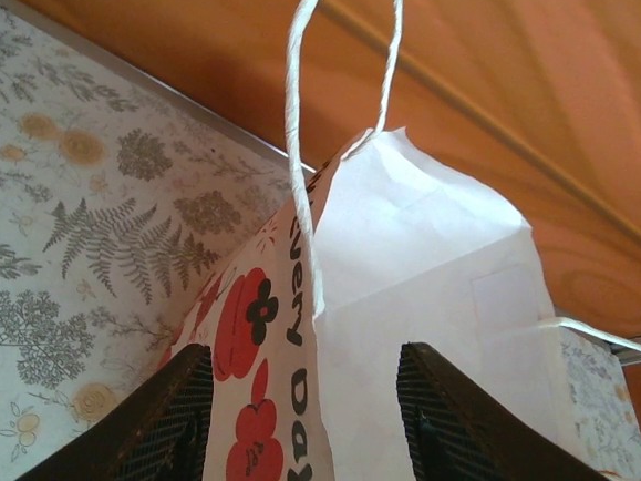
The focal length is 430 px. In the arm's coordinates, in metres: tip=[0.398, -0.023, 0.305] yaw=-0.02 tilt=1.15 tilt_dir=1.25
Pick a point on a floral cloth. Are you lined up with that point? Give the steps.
Floral cloth: at (95, 203)
Going straight down, the gripper lands at: (71, 459)
Gap right in the image ≈ -0.037 m, ignoring height (the point only appears right of the landing spot because of the viewpoint)
Gap up in the image ≈ 0.205 m
Image right, in the arm's axes = (cos(yaw), sin(yaw)) = (cos(-0.02), sin(-0.02)) = (1.000, -0.020)
Image up, in the arm's axes = (-sin(yaw), cos(yaw)) = (0.020, 1.000)
Move = gap right * image right + gap up * image up = -0.037 * (1.000, -0.020) + 0.205 * (0.020, 1.000) = (-0.033, 0.206) m
Goal = tip + move = (0.398, -0.023) + (-0.033, 0.206) = (0.365, 0.183) m
Length of the move = sqrt((-0.033)^2 + 0.206^2) = 0.209 m
Lined up (within 0.02 m)? 0.209 >= 0.02, so no
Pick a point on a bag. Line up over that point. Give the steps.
Bag: at (421, 254)
Going straight down, the gripper lands at: (71, 459)
Gap right in the image ≈ 0.169 m
Gap up in the image ≈ 0.127 m
Image right, in the arm's axes = (cos(yaw), sin(yaw)) = (cos(-0.02), sin(-0.02)) = (1.000, -0.020)
Image up, in the arm's axes = (-sin(yaw), cos(yaw)) = (0.020, 1.000)
Move = gap right * image right + gap up * image up = 0.169 * (1.000, -0.020) + 0.127 * (0.020, 1.000) = (0.172, 0.124) m
Goal = tip + move = (0.398, -0.023) + (0.172, 0.124) = (0.570, 0.101) m
Length of the move = sqrt(0.172^2 + 0.124^2) = 0.212 m
Already lined up (within 0.02 m)? 0.212 >= 0.02, so no
